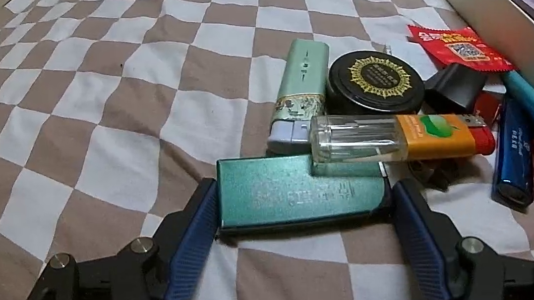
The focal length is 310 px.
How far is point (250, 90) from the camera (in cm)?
15.5
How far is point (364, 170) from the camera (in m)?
0.111
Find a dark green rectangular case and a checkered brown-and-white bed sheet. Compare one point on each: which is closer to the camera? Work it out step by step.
Dark green rectangular case: at (264, 193), depth ~ 10.4 cm
Checkered brown-and-white bed sheet: at (85, 111), depth ~ 13.4 cm
Depths: 10.4 < 13.4
Closer to the camera: dark green rectangular case
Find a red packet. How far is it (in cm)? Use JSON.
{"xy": [449, 46], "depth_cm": 18.7}
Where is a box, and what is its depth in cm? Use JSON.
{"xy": [504, 24], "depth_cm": 18.0}
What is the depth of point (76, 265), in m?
0.061
